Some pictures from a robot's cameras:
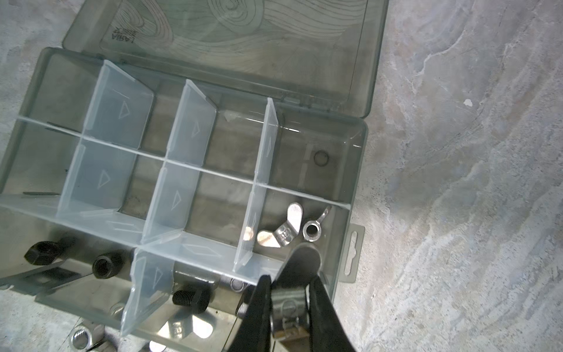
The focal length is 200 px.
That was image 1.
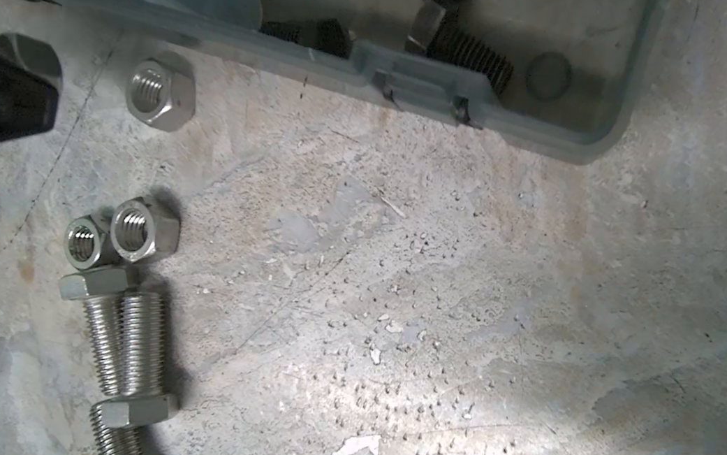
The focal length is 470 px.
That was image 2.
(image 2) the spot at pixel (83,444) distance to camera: 9.6 inches.
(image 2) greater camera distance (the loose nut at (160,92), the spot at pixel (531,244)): The loose nut at (160,92).
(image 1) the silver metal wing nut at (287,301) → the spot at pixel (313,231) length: 4.3 inches.
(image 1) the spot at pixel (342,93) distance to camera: 8.3 inches.
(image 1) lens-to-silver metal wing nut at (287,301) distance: 3.0 inches.
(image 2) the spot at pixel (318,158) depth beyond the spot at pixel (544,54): 1.5 inches.
